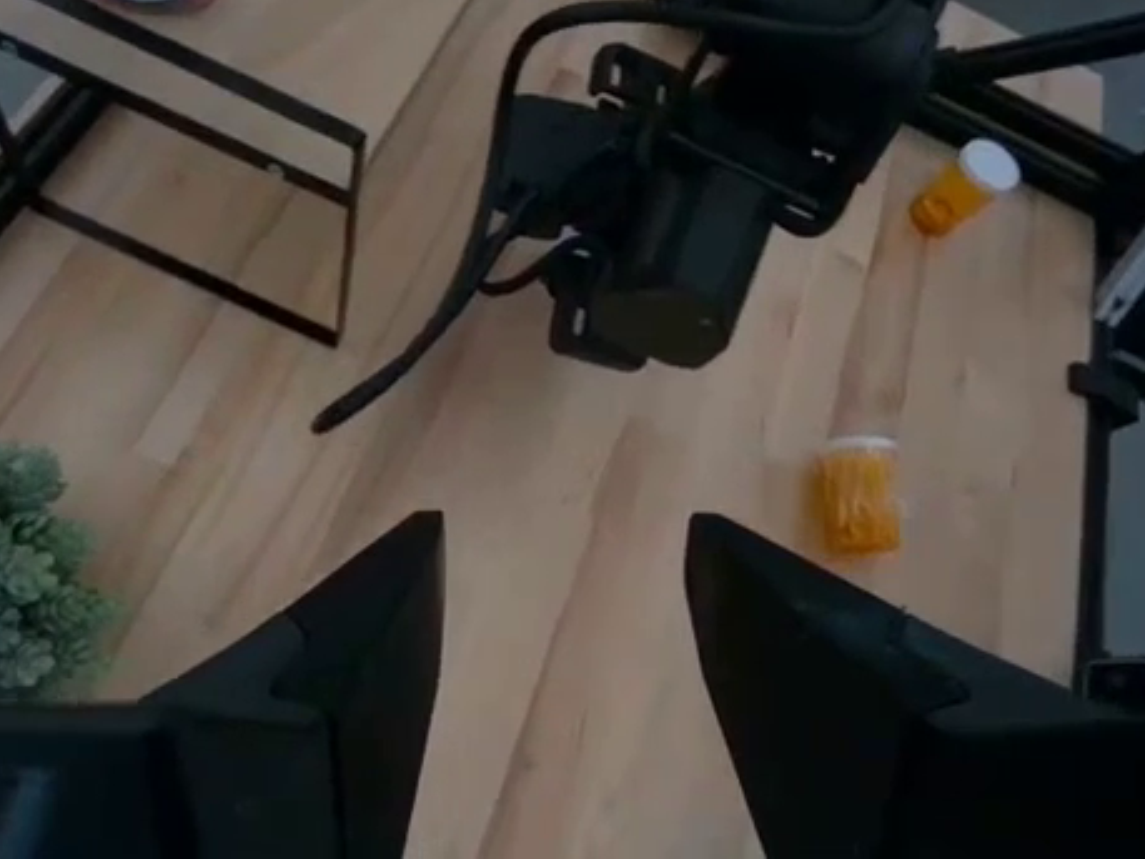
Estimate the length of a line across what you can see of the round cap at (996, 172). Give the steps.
Actual span ≈ 4.8 cm
Endpoints: (968, 144), (1014, 190)
Span in the image = sqrt((1014 - 968)^2 + (190 - 144)^2) = 65 px
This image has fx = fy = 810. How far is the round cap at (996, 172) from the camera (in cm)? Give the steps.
Depth = focal length * actual span / span in the image = 810 * 4.8 / 65 = 59.8 cm
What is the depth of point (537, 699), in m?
0.44
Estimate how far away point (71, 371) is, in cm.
44.8
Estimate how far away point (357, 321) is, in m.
0.50
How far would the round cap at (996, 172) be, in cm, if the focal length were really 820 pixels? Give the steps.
Depth = focal length * actual span / span in the image = 820 * 4.8 / 65 = 60.6 cm
